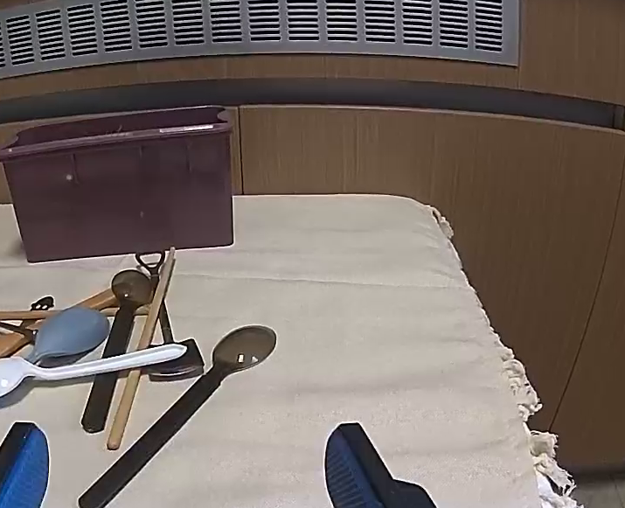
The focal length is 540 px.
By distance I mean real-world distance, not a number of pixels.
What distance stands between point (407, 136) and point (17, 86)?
418 mm

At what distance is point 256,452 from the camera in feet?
0.786

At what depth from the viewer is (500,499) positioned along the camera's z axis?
0.699 feet

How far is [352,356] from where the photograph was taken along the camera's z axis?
12.21 inches

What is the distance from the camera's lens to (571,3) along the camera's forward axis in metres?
0.471

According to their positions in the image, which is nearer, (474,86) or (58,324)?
(58,324)

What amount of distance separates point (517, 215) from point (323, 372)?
0.368m

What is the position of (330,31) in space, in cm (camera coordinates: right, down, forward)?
(2.6, -21.3, 49.1)

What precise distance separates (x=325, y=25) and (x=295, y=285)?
26.5cm

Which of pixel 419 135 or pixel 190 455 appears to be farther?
pixel 419 135

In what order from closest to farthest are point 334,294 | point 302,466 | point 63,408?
point 302,466 < point 63,408 < point 334,294

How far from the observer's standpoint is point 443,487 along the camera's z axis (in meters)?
0.221

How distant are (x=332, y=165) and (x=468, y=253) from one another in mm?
180

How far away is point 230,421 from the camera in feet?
0.841

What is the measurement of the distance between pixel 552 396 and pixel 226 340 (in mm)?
546

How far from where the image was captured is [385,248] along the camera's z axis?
442mm

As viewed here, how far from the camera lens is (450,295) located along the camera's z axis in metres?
0.378

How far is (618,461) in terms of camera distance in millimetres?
748

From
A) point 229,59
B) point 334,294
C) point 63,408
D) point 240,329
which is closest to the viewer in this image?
point 63,408

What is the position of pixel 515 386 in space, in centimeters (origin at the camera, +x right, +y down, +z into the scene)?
(11.9, 7.1, 28.7)

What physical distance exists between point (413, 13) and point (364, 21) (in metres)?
0.049

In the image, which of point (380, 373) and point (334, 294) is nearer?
point (380, 373)

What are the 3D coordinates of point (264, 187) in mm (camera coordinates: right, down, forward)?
(-49, -69, 560)
